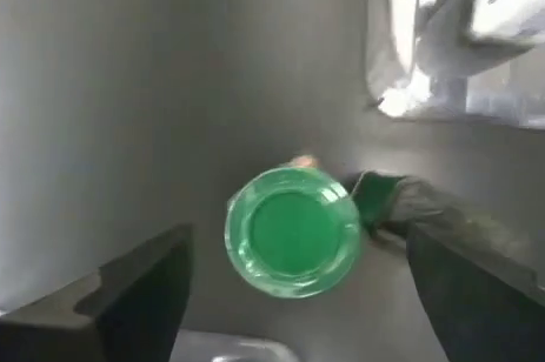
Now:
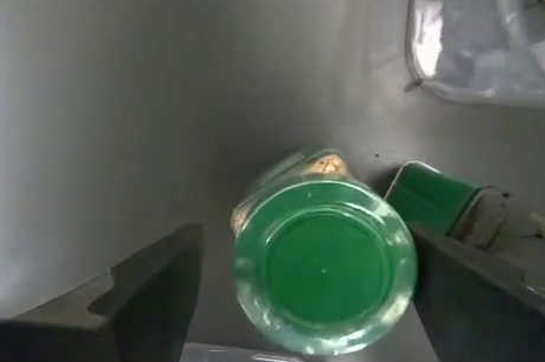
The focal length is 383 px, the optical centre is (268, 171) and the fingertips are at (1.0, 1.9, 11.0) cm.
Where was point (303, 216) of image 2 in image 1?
[276, 193]
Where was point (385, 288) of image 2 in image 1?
[334, 246]
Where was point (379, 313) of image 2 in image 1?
[329, 265]
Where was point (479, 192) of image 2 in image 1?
[400, 180]
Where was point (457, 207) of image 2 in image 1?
[386, 194]
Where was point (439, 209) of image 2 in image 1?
[381, 200]
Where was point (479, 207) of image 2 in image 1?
[399, 192]
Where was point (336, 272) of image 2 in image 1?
[299, 234]
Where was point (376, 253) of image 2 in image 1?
[327, 219]
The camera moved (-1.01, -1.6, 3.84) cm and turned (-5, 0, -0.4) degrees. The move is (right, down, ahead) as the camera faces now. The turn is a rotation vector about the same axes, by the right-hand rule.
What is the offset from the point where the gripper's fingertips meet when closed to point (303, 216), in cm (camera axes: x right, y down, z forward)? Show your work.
Same point in image 1: (276, 193)
Lens distortion: small
Corrected for the turn = (276, 193) rotated by (5, 0, 0.4) degrees = (276, 160)
Disparity in y = 160 - 216 = -56 px
Pixels from centre = 160 - 171 = -11 px
Depth = (focal length × move down - pixels from centre × move ahead) / disparity = (383 × (-1.6) - (-11) × 3.84) / (-56) = (-612.8 - (-42.24)) / (-56) = -570.56 / (-56) = 10.2 cm
Right of the camera = (x - centre x) × depth / focal length = (303 - 268) × 10.2 / 383 = 0.9 cm
Down from the camera = (y - centre y) × depth / focal length = (216 - 171) × 10.2 / 383 = 1.2 cm
Offset = (right, down, depth) - fingertips = (0.9, 1.2, 10.2) - (1.0, 1.9, 11.0) = (-0.1, -0.7, -0.8) cm
Would closing now pinch that exact spot? yes
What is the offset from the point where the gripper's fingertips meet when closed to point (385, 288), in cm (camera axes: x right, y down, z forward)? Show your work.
Same point in image 1: (334, 246)
Lens distortion: small
Corrected for the turn = (334, 246) rotated by (5, 0, 0.4) degrees = (333, 212)
Disparity in y = 212 - 288 = -76 px
Pixels from centre = 212 - 171 = 41 px
Depth = (focal length × move down - pixels from centre × move ahead) / disparity = (383 × (-1.6) - 41 × 3.84) / (-76) = (-612.8 - 157.44) / (-76) = -770.24 / (-76) = 10.1 cm
Right of the camera = (x - centre x) × depth / focal length = (385 - 268) × 10.1 / 383 = 3.1 cm
Down from the camera = (y - centre y) × depth / focal length = (288 - 171) × 10.1 / 383 = 3.1 cm
Offset = (right, down, depth) - fingertips = (3.1, 3.1, 10.1) - (1.0, 1.9, 11.0) = (2.1, 1.2, -0.9) cm
Would closing now pinch that exact spot? maybe
